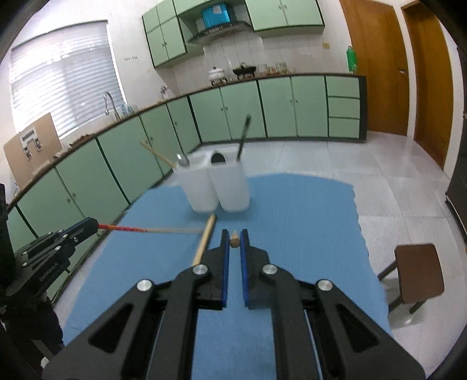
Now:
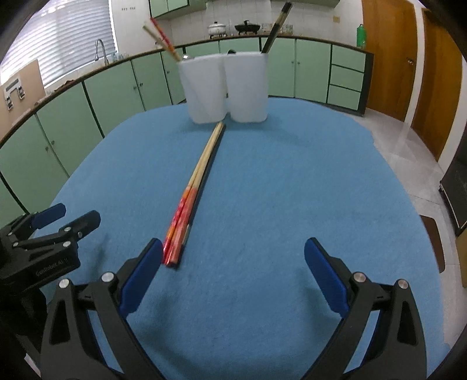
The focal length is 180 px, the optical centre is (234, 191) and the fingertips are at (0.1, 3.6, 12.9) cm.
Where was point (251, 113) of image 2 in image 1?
[235, 204]
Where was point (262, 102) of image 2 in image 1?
[242, 195]
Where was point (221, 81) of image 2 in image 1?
[209, 184]
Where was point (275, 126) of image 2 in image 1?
[255, 214]
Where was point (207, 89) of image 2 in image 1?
[200, 190]
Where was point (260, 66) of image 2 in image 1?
[234, 173]
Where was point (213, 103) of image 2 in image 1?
[206, 198]
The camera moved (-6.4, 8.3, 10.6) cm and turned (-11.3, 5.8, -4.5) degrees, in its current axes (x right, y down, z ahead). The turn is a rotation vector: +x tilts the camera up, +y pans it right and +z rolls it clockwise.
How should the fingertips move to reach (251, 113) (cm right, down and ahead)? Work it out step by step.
Match in image 1: (235, 204)
Lens distortion: too large to triangulate
Depth by eye ≈ 28.2 cm
Right of the camera ≈ 2.9 cm
Down from the camera ≈ -13.2 cm
From the fingertips = (right, down, depth) − fingertips = (2.9, -13.2, 28.2) − (0.1, 3.6, 12.9) = (2.8, -16.8, 15.3) cm
Would the fingertips close on that exact spot? no
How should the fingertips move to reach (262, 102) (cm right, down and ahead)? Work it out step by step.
Match in image 1: (242, 195)
Lens distortion: too large to triangulate
Depth by eye ≈ 26.9 cm
Right of the camera ≈ 4.7 cm
Down from the camera ≈ -14.8 cm
From the fingertips = (right, down, depth) − fingertips = (4.7, -14.8, 26.9) − (0.1, 3.6, 12.9) = (4.6, -18.4, 14.0) cm
Would the fingertips close on that exact spot? no
